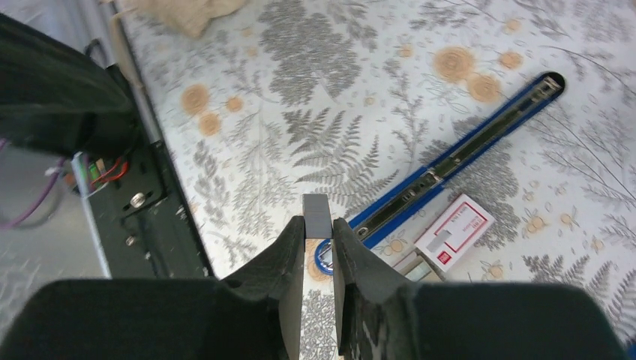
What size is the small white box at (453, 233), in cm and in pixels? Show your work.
True span ≈ 6.9 cm
Opposite edges: (429, 259), (479, 206)
Span in the image = √((479 − 429)² + (259 − 206)²) = 73 px
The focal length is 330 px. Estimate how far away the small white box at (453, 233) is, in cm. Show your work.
Distance = focal length × true span ÷ span in the image = 330 × 6.9 ÷ 73 = 31.2 cm
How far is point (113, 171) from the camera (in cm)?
40.4
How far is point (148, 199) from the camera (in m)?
0.388
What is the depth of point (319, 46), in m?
0.373
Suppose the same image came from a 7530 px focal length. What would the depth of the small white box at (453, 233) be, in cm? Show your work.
Distance = focal length × true span ÷ span in the image = 7530 × 6.9 ÷ 73 = 711.7 cm
